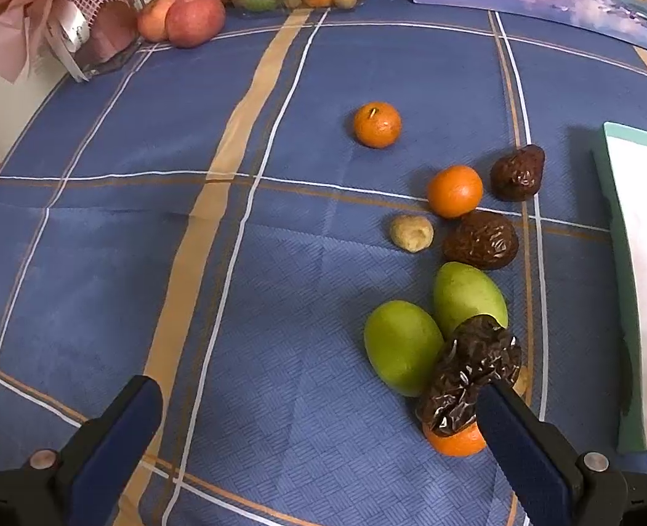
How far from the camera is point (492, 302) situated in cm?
17.6

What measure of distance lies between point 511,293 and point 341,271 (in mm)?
106

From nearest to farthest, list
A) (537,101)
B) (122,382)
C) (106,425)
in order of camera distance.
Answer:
(106,425) < (122,382) < (537,101)

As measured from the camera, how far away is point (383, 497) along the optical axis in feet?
0.559

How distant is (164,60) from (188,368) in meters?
0.383

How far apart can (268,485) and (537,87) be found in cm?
36.8

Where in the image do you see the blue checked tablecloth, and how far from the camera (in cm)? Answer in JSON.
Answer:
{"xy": [124, 235], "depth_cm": 27.6}

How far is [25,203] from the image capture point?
13.07 inches

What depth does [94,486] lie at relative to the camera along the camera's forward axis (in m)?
0.061

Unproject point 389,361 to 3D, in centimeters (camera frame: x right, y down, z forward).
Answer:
(3.2, 4.8, 17.7)

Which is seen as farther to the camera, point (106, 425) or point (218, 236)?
point (218, 236)

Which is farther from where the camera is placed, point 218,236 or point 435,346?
point 218,236

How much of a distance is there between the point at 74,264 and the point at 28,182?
19.1 centimetres

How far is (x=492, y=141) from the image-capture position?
256 mm

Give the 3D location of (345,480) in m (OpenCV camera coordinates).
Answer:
(0.012, 0.116, 0.179)

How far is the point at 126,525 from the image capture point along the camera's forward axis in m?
0.177

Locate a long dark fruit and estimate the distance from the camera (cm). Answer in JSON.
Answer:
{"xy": [466, 377], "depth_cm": 14.4}

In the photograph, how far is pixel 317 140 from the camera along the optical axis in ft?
0.923

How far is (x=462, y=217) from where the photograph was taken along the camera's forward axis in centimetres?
21.7
